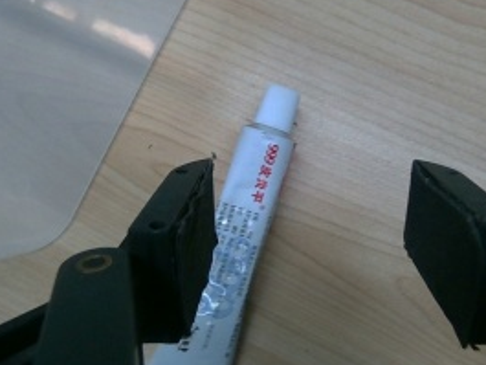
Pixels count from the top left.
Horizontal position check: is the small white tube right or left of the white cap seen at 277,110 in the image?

left

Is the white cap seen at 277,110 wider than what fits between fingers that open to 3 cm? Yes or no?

No.

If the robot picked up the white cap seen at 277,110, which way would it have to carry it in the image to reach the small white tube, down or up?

down

